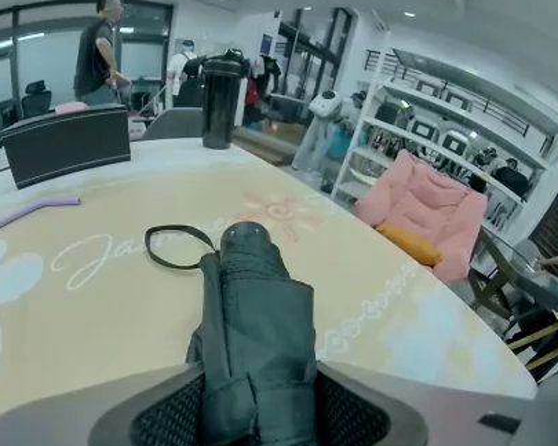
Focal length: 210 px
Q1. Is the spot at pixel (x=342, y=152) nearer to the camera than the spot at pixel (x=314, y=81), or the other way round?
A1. The spot at pixel (x=342, y=152).

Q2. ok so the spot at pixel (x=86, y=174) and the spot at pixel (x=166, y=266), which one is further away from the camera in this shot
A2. The spot at pixel (x=86, y=174).

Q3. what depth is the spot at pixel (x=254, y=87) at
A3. 436.0 cm.

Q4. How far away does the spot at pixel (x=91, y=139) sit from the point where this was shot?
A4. 25.9 cm.

